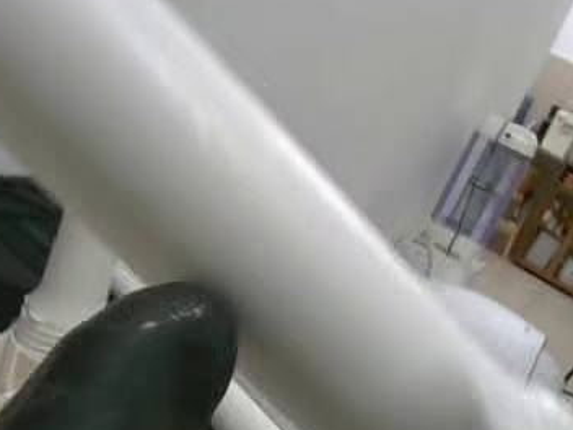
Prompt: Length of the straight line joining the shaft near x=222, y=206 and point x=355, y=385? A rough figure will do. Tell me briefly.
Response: I get 3 centimeters.

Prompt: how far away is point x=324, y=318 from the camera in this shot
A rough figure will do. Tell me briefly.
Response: 9 centimeters or so.

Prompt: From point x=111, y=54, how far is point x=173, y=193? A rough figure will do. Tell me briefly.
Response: Looks like 2 centimeters.

